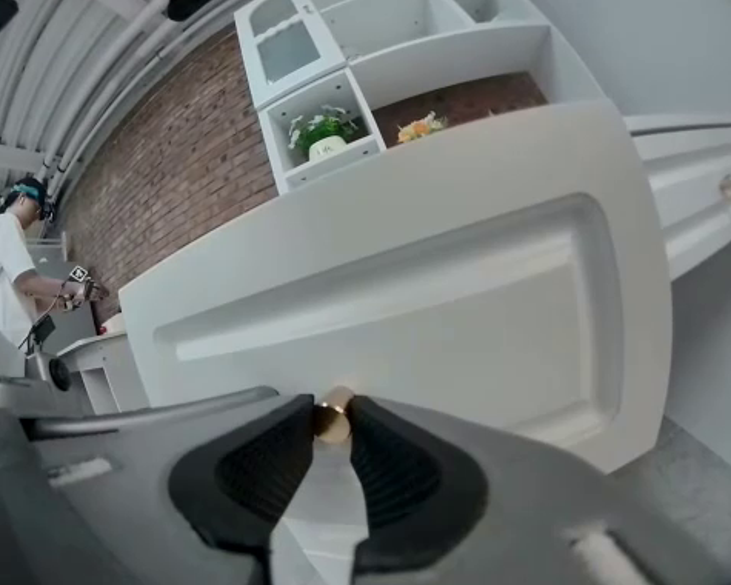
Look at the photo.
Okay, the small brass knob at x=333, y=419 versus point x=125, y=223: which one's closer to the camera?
small brass knob at x=333, y=419
